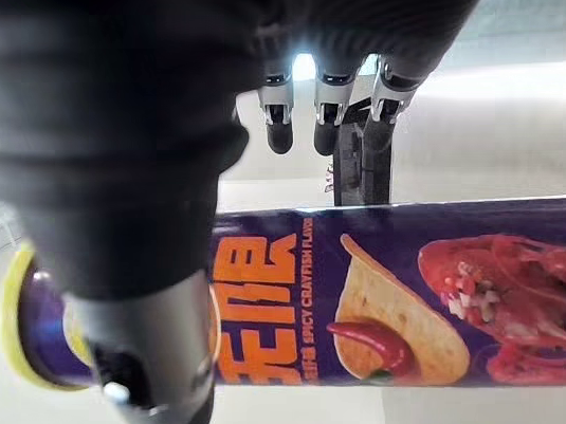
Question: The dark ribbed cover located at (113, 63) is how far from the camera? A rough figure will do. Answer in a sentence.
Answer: Looking through the camera, the dark ribbed cover located at (113, 63) is about 4 centimeters away.

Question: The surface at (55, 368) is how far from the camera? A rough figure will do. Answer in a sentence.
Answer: Looking through the camera, the surface at (55, 368) is about 11 centimeters away.

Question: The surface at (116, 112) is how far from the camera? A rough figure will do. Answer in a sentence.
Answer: Looking through the camera, the surface at (116, 112) is about 5 centimeters away.

